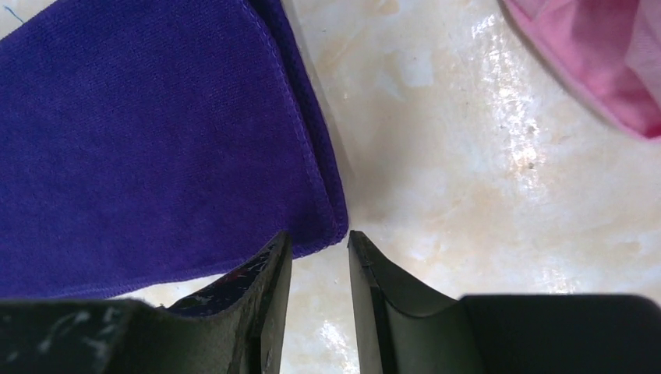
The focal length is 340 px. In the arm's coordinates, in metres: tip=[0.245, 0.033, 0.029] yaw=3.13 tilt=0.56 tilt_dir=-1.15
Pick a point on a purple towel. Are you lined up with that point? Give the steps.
Purple towel: at (168, 159)
Where the gripper would land: (328, 224)
Offset right in the image ~ -0.082 m
Offset up in the image ~ 0.026 m
Image right, in the arm's axes = (cos(yaw), sin(yaw)) = (cos(3.13), sin(3.13)) = (-1.000, 0.012)
Image up, in the arm's axes = (-sin(yaw), cos(yaw)) = (-0.012, -1.000)
Move = offset right * image right + offset up * image up = -0.082 * (-1.000, 0.012) + 0.026 * (-0.012, -1.000) = (0.082, -0.027) m
Target = tip + move = (0.245, 0.033) + (0.082, -0.027) = (0.327, 0.006) m
Length of the move = sqrt(0.082**2 + (-0.027)**2) = 0.086 m
Lined up (within 0.02 m)? 0.086 >= 0.02, so no
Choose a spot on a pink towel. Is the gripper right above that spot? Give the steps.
Pink towel: at (595, 37)
Where the gripper would land: (328, 224)
Offset right in the image ~ 0.091 m
Offset up in the image ~ 0.081 m
Image right, in the arm's axes = (cos(yaw), sin(yaw)) = (cos(3.13), sin(3.13)) = (-1.000, 0.012)
Image up, in the arm's axes = (-sin(yaw), cos(yaw)) = (-0.012, -1.000)
Move = offset right * image right + offset up * image up = 0.091 * (-1.000, 0.012) + 0.081 * (-0.012, -1.000) = (-0.092, -0.080) m
Target = tip + move = (0.245, 0.033) + (-0.092, -0.080) = (0.153, -0.047) m
Length of the move = sqrt((-0.092)**2 + (-0.080)**2) = 0.122 m
Lined up (within 0.02 m)? 0.122 >= 0.02, so no
